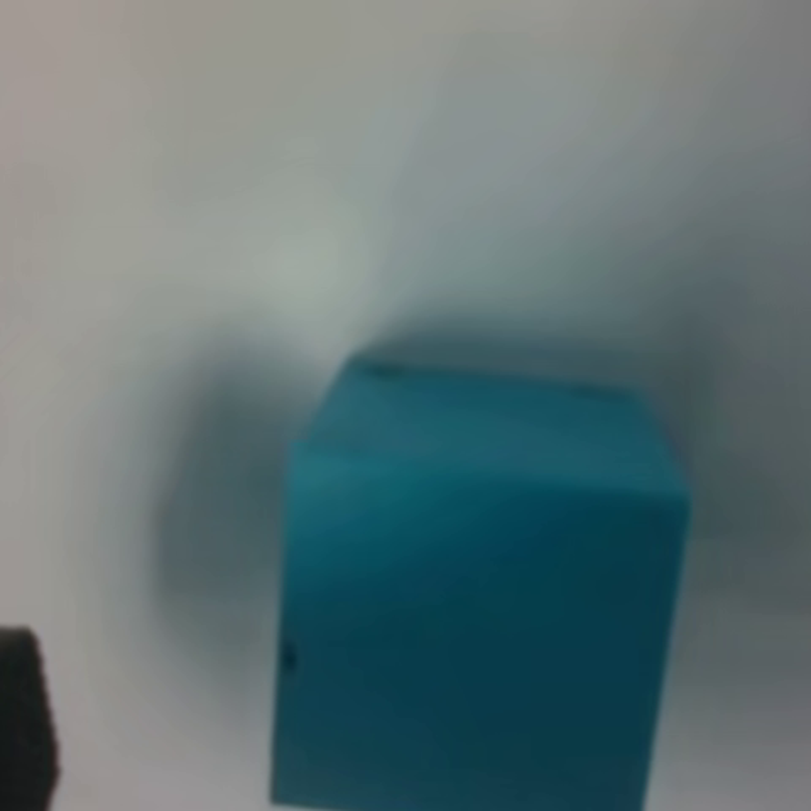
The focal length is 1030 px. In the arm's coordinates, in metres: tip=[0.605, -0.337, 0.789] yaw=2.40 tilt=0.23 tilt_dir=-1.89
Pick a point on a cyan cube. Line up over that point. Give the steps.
Cyan cube: pixel (487, 524)
Going straight down, the gripper lands at: (447, 663)
Error right in the picture: about 0.004 m
Error up in the picture: about 0.022 m
Picture right, in the arm's axes = (cos(yaw), sin(yaw)) = (cos(2.40), sin(2.40)) = (-0.737, 0.675)
Picture up, in the arm's axes = (-sin(yaw), cos(yaw)) = (-0.675, -0.737)
Move = error right * picture right + error up * picture up = 0.004 * (-0.737, 0.675) + 0.022 * (-0.675, -0.737) = (-0.018, -0.014) m
Target = tip + move = (0.605, -0.337) + (-0.018, -0.014) = (0.587, -0.351) m
Length of the move = sqrt((-0.018)^2 + (-0.014)^2) = 0.023 m
Lined up before moving (within 0.02 m)? 0.023 >= 0.02, so no
